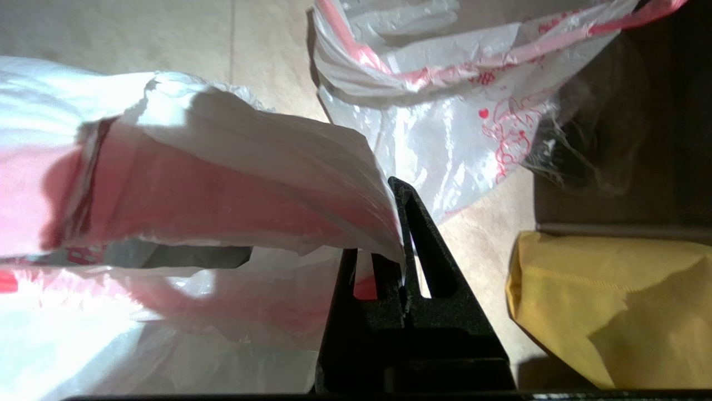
Question: Tell me the distance from the camera to point 439,172. Give it in centimetres. Just the number.
Answer: 51.5

Question: what's the real distance point 388,132 to point 439,172
Give it in centimetres. Just the number.
Answer: 9.3

Question: nearer the camera? point 421,174 or point 341,29
Answer: point 341,29

Question: What's the camera's distance to point 534,304? Give it in centimetres. Just the number.
Answer: 56.6

Question: camera to point 615,150 longer than camera to point 361,64?
Answer: Yep.

Question: Please tell me the depth of point 388,132 as seen from the camera. Give it in centimetres. Just the number.
Answer: 52.3

